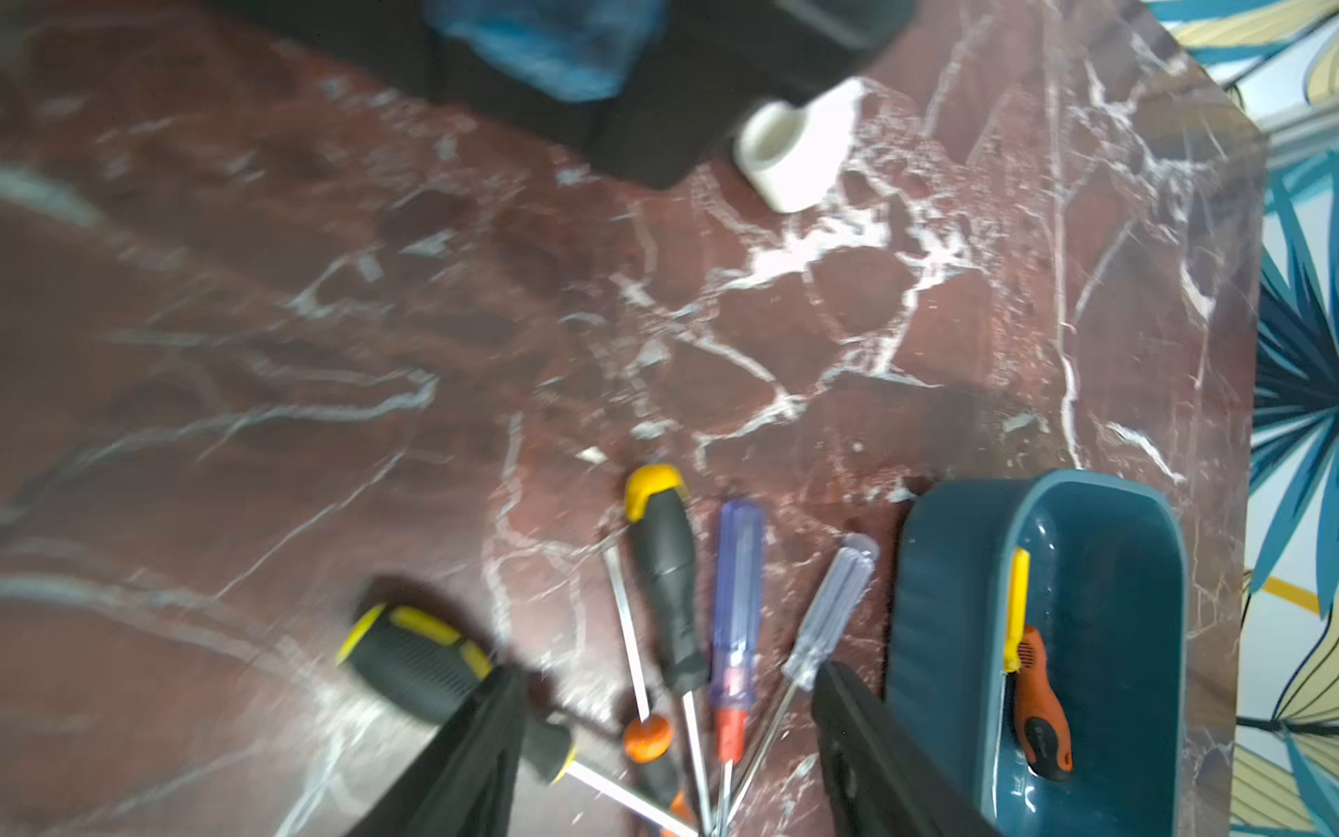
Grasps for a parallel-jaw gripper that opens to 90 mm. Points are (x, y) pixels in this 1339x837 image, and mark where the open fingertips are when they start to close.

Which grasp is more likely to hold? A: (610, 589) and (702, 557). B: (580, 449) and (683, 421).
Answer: A

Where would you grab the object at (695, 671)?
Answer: [[606, 591], [706, 555]]

